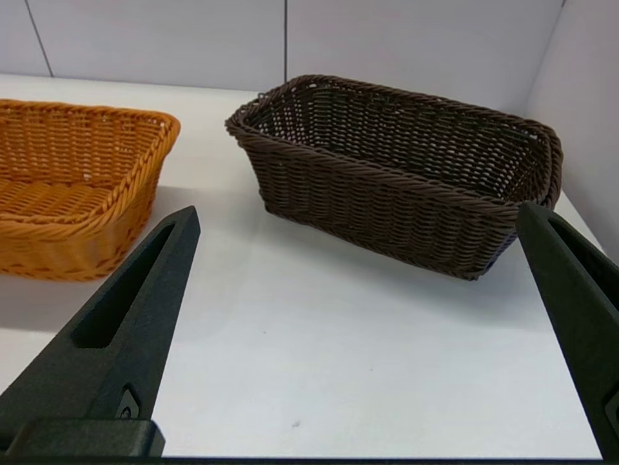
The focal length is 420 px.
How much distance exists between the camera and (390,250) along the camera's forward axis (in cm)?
41.6

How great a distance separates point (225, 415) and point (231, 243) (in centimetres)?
18.6

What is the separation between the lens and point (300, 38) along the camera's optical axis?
69.1 cm

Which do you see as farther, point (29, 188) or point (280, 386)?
point (29, 188)

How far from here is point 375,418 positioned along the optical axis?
0.294 metres

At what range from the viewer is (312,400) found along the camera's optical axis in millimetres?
300

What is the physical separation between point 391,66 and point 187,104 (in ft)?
1.151

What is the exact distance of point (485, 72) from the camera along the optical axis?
71.3 cm

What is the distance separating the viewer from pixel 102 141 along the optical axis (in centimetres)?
45.9

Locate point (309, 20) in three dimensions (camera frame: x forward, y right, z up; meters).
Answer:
(0.674, 0.001, 0.344)

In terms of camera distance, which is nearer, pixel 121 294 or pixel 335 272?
pixel 121 294

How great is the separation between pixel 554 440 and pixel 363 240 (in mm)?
229

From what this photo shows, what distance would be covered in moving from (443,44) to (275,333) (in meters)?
0.578

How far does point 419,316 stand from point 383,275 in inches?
2.20

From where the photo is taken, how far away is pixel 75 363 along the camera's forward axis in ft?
0.231

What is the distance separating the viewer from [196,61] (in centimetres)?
72.0

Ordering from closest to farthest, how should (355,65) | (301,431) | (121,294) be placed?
(121,294) → (301,431) → (355,65)

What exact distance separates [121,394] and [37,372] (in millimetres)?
16

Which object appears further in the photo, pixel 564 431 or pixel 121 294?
pixel 564 431

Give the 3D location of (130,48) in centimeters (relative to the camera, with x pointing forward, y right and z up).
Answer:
(70.7, -31.5, 32.5)

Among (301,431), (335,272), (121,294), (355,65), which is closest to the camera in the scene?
(121,294)

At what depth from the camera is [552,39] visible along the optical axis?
2.168 ft

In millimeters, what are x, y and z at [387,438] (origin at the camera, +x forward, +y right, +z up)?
(283, 54, -143)
